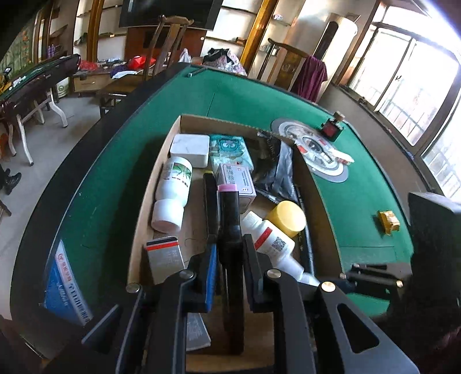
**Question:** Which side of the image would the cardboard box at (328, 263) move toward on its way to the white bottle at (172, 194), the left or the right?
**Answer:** left

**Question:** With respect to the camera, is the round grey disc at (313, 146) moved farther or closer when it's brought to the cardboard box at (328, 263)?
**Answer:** closer

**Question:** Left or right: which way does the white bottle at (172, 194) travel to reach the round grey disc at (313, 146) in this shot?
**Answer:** right

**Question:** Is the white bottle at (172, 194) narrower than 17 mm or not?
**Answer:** no

